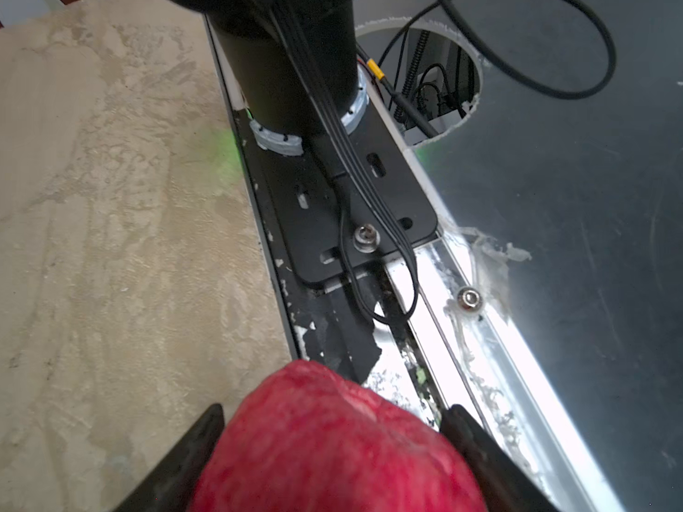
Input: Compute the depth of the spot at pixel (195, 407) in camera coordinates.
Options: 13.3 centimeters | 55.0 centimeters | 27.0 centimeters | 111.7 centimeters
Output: 13.3 centimeters
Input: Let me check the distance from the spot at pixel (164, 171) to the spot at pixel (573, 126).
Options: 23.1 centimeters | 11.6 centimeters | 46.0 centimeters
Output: 23.1 centimeters
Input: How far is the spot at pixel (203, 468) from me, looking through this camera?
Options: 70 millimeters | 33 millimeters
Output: 70 millimeters
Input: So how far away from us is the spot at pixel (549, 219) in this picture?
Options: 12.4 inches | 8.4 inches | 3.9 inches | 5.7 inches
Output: 5.7 inches
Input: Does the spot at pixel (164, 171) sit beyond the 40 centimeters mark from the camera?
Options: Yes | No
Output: No
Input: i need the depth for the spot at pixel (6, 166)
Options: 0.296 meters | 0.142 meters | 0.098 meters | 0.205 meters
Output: 0.205 meters
